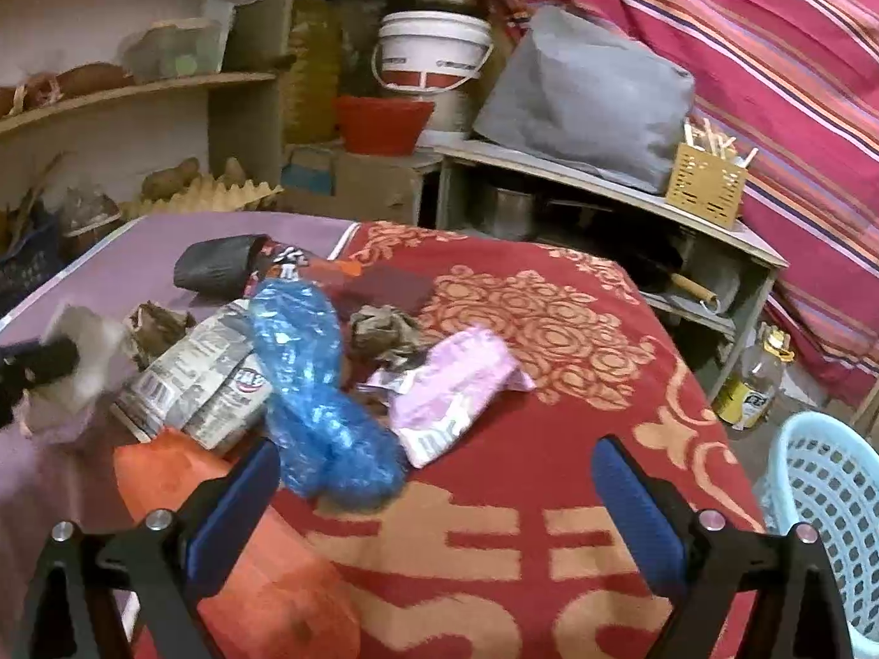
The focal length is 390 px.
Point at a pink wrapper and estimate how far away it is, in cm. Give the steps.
Location: (457, 384)
Edges: (425, 360), (472, 423)
Size in pixels = sqrt((472 - 425)**2 + (423 - 360)**2) = 79 px
Physical size ~ 4.4 cm
Distance = focal length * physical size / size in pixels = 390 * 4.4 / 79 = 21.7 cm
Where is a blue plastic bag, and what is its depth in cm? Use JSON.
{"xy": [317, 390], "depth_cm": 17.7}
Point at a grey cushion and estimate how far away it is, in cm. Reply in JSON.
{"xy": [585, 97], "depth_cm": 67.8}
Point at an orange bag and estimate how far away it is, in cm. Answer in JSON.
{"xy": [253, 556], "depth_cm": 13.7}
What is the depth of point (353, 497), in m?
0.163
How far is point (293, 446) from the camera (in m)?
0.159
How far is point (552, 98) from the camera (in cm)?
72.7
